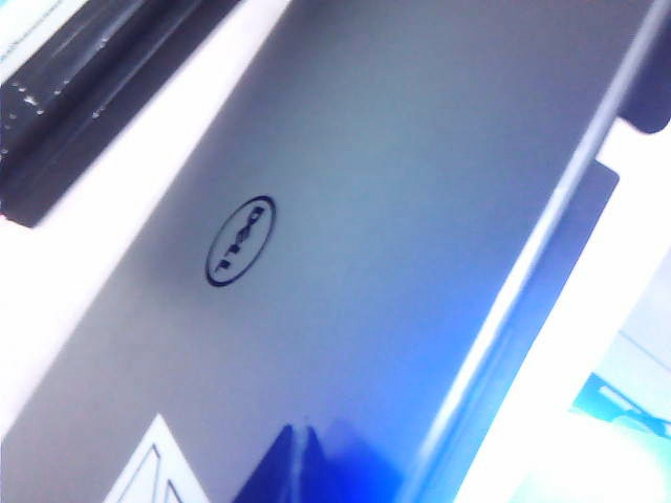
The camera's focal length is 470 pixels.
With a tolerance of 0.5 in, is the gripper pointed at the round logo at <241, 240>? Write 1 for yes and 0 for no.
0

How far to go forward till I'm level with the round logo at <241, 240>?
3.6 in.

